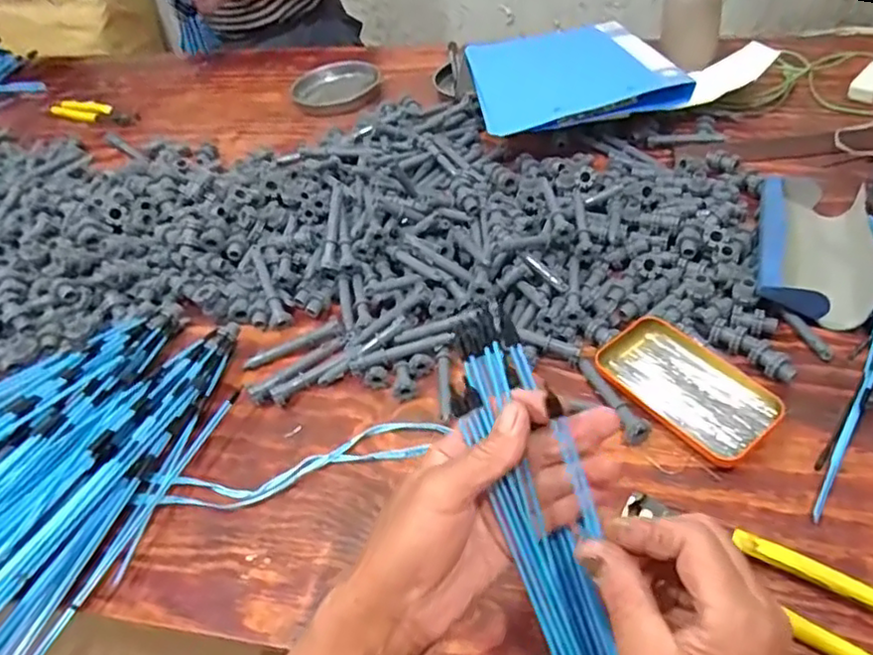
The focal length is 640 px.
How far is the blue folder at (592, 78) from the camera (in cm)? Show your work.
Opposite edges: (480, 111), (690, 76)
Actual size ≈ 28.4 cm
Size in the image = √((690 − 480)² + (111 − 76)²) = 213 px
Depth = focal length × actual size ÷ size in the image = 640 × 28.4 ÷ 213 = 85.3 cm
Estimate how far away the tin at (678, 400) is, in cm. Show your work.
Opposite edges: (620, 332), (760, 442)
Actual size ≈ 14.6 cm
Size in the image = √((760 − 620)² + (442 − 332)²) = 178 px
Depth = focal length × actual size ÷ size in the image = 640 × 14.6 ÷ 178 = 52.5 cm
